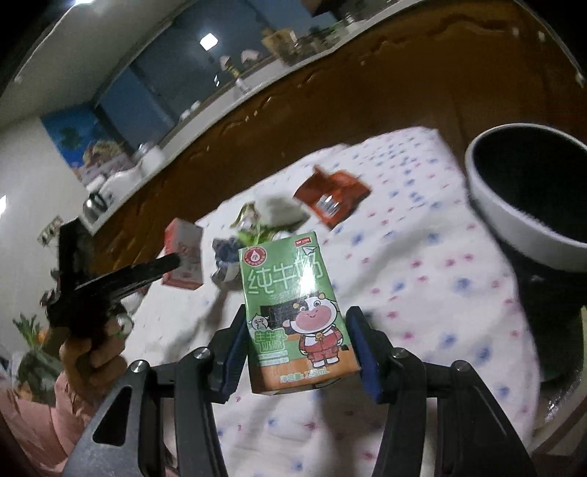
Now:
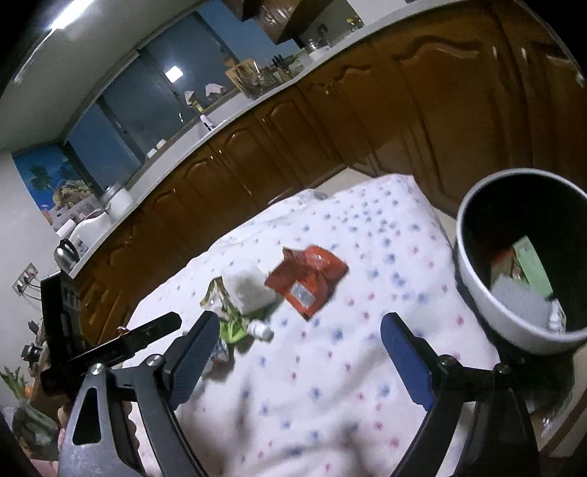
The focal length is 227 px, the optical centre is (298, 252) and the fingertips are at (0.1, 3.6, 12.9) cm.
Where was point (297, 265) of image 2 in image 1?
[325, 181]
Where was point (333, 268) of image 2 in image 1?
[358, 189]
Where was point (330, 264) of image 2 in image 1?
[355, 184]
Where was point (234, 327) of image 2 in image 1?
[261, 238]
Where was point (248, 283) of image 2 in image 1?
[278, 200]
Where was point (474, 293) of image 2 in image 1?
[486, 205]
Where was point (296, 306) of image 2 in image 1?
[322, 216]
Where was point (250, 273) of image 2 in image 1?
[281, 194]
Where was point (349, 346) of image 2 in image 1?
[368, 245]
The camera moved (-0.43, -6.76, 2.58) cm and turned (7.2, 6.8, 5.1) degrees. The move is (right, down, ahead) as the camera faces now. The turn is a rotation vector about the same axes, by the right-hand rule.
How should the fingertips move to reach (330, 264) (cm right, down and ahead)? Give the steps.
Same point in image 1: (355, 184)
Lens distortion: too large to triangulate
Estimated depth ≈ 25.1 cm
Right of the camera = (x - centre x) · depth / focal length = (330 - 298) · 25.1 / 227 = 3.5 cm
Down from the camera = (y - centre y) · depth / focal length = (264 - 252) · 25.1 / 227 = 1.3 cm
Offset = (right, down, depth) - fingertips = (3.5, 1.3, 25.1) - (0.1, 3.6, 12.9) = (3.4, -2.3, 12.2) cm
Between the fingers? no
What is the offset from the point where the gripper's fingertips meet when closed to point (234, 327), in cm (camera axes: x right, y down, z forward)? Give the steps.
Same point in image 1: (261, 238)
Lens distortion: too large to triangulate
Estimated depth ≈ 26.1 cm
Right of the camera ≈ -7.8 cm
Down from the camera ≈ 9.3 cm
Offset = (right, down, depth) - fingertips = (-7.8, 9.3, 26.1) - (0.1, 3.6, 12.9) = (-7.9, 5.7, 13.2) cm
Between the fingers? no
